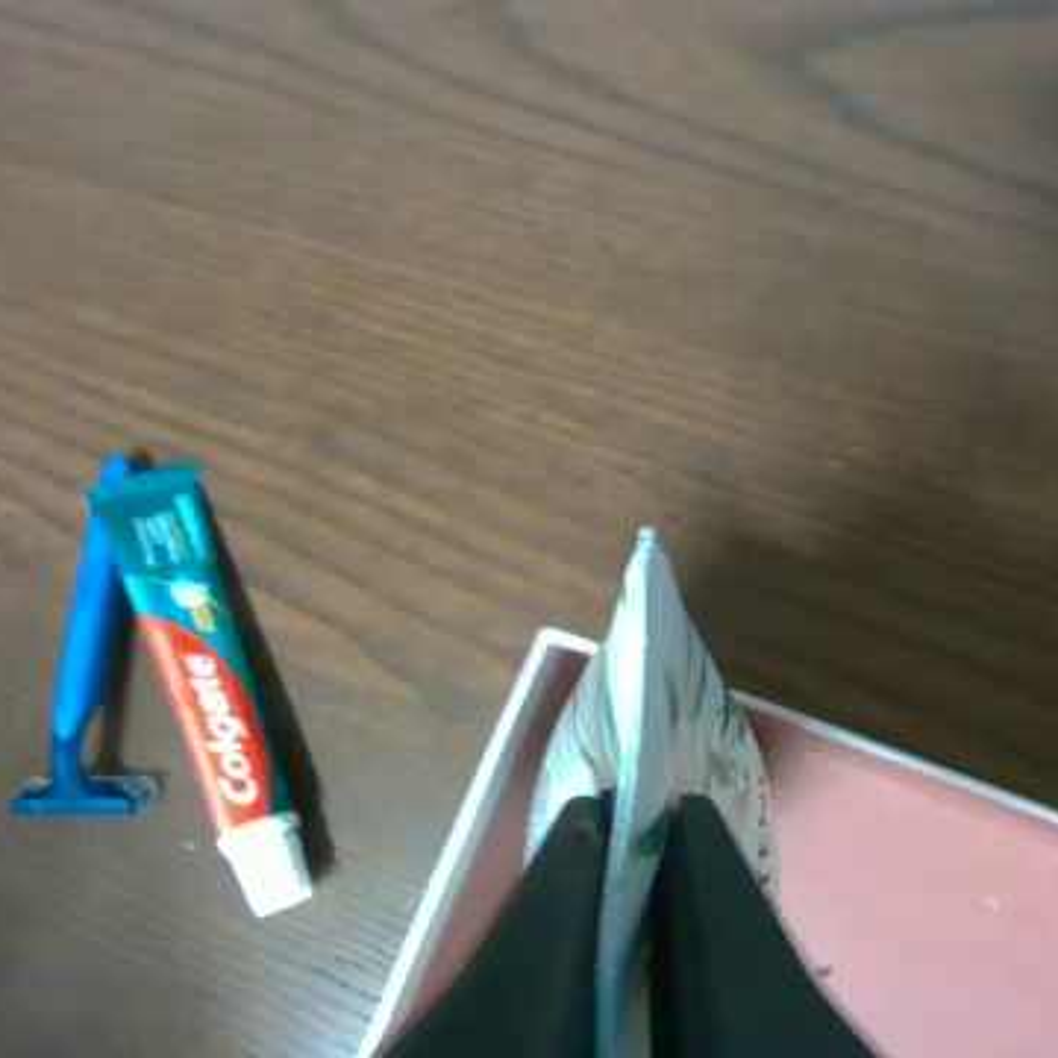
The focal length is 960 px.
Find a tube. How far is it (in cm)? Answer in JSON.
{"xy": [148, 509], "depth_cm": 30.4}
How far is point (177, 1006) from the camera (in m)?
0.274
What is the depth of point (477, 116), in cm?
33.8
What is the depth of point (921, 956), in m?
0.249
